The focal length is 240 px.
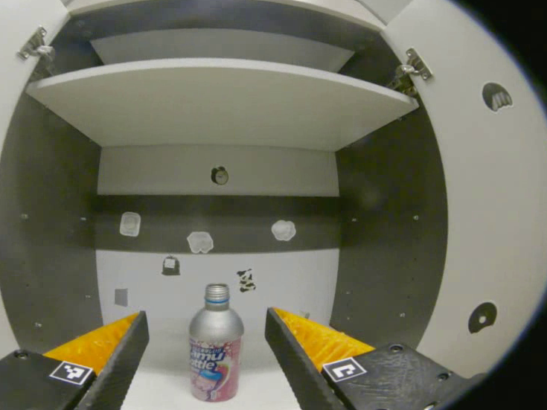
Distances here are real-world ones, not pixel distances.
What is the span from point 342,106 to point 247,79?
0.454ft

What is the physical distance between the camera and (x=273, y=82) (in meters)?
0.231

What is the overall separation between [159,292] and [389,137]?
0.477m

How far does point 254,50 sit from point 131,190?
0.362 meters

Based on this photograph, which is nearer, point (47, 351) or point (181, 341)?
point (47, 351)

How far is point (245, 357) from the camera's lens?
348 mm

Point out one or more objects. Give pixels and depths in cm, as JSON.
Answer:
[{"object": "bottle", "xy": [215, 344], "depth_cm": 20.1}, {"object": "cabinet", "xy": [46, 234], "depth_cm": 18.7}]

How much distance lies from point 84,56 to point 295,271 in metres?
0.557

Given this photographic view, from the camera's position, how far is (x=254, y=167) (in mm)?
430

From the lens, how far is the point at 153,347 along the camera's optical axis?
0.332 metres

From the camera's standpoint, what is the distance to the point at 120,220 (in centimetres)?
34.6

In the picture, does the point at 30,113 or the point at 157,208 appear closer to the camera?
the point at 30,113

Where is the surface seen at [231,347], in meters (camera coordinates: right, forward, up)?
(-0.034, 0.209, -0.171)

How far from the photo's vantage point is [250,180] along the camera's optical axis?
424mm

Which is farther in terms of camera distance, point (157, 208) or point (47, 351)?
point (157, 208)

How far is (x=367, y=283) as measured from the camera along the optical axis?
0.363m

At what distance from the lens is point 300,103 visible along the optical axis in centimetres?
28.2

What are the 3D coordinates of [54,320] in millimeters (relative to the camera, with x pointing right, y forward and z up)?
(-261, 169, -174)
